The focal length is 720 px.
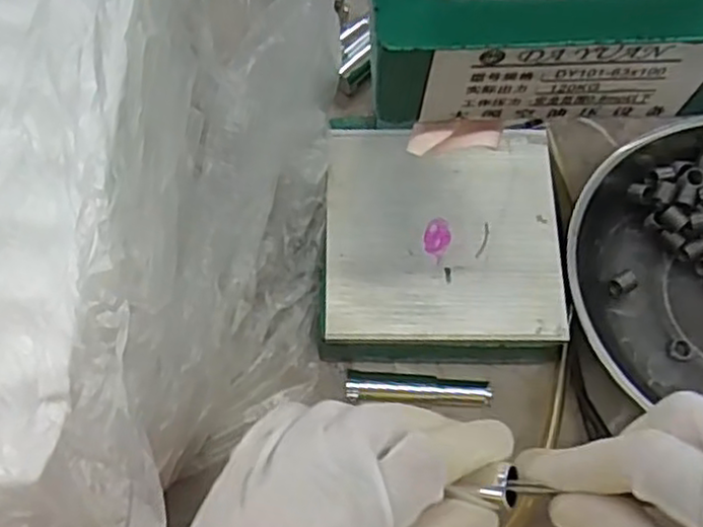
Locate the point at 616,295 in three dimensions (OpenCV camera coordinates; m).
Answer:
(0.148, 0.018, 0.409)

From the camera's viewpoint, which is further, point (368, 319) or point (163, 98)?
point (368, 319)

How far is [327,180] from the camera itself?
38.4 cm

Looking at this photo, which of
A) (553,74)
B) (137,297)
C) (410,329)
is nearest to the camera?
(553,74)

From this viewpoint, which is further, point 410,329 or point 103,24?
point 410,329

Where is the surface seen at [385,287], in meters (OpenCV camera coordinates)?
(0.017, 0.012, 0.369)

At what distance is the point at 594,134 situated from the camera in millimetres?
463

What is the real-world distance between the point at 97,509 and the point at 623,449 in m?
0.165

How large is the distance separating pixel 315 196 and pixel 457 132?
18.9cm

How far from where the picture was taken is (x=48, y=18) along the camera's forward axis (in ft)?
0.830

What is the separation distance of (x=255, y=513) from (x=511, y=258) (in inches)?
8.03

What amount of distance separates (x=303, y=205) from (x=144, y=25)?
0.140 meters

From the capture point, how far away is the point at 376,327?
361 millimetres

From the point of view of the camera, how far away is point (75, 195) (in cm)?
23.5

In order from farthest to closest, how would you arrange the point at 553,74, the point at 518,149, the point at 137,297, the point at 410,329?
the point at 518,149, the point at 410,329, the point at 137,297, the point at 553,74

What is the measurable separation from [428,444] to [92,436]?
0.109 metres

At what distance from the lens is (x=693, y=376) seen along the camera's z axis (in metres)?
0.397

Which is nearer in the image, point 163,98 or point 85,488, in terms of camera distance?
point 85,488

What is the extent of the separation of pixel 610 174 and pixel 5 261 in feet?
1.099

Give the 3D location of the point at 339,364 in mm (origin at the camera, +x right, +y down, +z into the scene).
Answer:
(-7, 56, 401)

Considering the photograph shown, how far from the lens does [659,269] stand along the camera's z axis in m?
0.422

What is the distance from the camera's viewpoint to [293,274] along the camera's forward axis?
0.390m

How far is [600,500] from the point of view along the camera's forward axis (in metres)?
0.249
